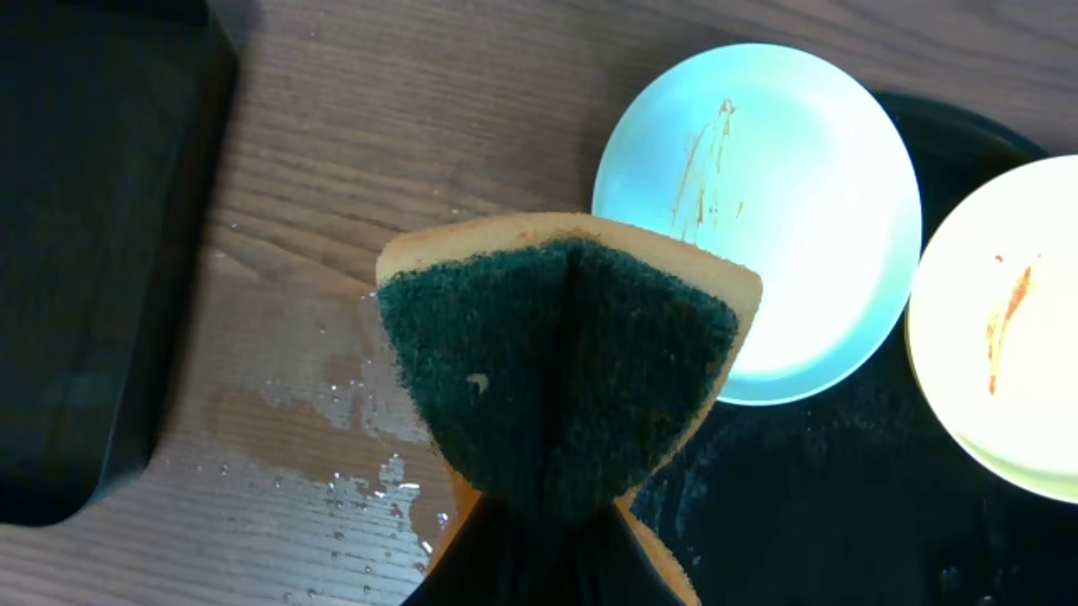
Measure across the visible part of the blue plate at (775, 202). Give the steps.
True size ≈ 18.9 cm
Edge pixels: (674, 66), (870, 354)
Size in the image = sqrt((870 - 674)^2 + (354 - 66)^2) = 348 px
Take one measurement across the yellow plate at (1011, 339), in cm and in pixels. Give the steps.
True size ≈ 15.6 cm
Edge pixels: (991, 180), (991, 470)
Size in the image = 470 - 180 = 290 px
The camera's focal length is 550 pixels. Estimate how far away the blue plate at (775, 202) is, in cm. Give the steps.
Depth = focal length * true size / size in the image = 550 * 18.9 / 348 = 29.9 cm
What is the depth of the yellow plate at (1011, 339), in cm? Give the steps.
Depth = focal length * true size / size in the image = 550 * 15.6 / 290 = 29.6 cm
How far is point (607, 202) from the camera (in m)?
0.299
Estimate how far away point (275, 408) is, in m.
0.289
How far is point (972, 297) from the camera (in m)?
0.307
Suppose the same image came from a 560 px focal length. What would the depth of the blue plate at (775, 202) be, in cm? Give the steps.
Depth = focal length * true size / size in the image = 560 * 18.9 / 348 = 30.4 cm
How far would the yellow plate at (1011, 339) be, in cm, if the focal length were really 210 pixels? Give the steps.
Depth = focal length * true size / size in the image = 210 * 15.6 / 290 = 11.3 cm
